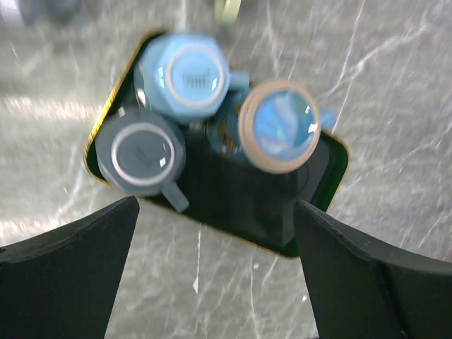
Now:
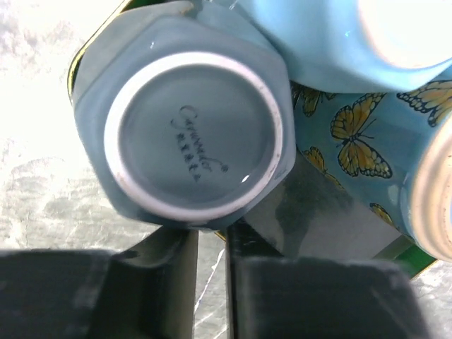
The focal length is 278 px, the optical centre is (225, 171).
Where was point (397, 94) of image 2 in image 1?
[230, 108]
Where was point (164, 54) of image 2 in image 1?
[129, 122]
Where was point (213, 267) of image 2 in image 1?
[198, 245]
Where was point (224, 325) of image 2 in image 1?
[222, 289]
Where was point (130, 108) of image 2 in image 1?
[123, 142]
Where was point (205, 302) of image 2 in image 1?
[202, 274]
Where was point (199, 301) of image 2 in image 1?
[198, 274]
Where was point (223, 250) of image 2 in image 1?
[200, 231]
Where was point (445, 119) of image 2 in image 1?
[239, 112]
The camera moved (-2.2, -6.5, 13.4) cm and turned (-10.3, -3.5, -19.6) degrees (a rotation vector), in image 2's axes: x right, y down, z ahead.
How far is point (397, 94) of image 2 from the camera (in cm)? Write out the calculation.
Match in image 1: (230, 108)
Lens distortion: small
Without the rotation = (230, 108) rotated by (10.3, 3.5, 19.6) degrees = (279, 62)
Disparity in x = 279 - 397 = -118 px
Pixels from centre = 279 - 225 = 54 px
Depth = (focal length × move right - pixels from centre × move ahead) / disparity = (278 × (-2.2) - 54 × 13.4) / (-118) = (-611.6 - 723.6) / (-118) = -1335.2 / (-118) = 11.3 cm
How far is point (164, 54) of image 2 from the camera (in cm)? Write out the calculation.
Match in image 1: (129, 122)
Lens distortion: small
Without the rotation = (129, 122) rotated by (10.3, 3.5, 19.6) degrees = (174, 42)
Disparity in y = 42 - 54 = -12 px
Pixels from centre = 42 - 171 = -129 px
Depth = (focal length × move down - pixels from centre × move ahead) / disparity = (278 × (-6.5) - (-129) × 13.4) / (-12) = (-1807 - (-1728.6)) / (-12) = -78.4 / (-12) = 6.5 cm
